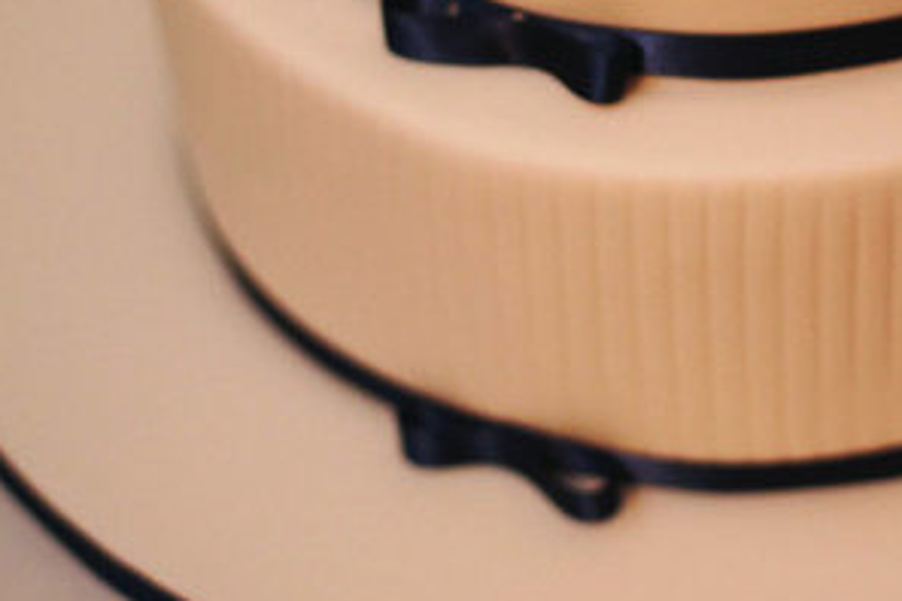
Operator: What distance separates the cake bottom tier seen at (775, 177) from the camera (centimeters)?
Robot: 61.0
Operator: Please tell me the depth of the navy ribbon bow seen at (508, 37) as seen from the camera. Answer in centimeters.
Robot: 63.0
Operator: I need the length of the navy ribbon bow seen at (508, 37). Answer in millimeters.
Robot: 52
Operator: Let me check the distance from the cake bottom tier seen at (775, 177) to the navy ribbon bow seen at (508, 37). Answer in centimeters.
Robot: 6.1
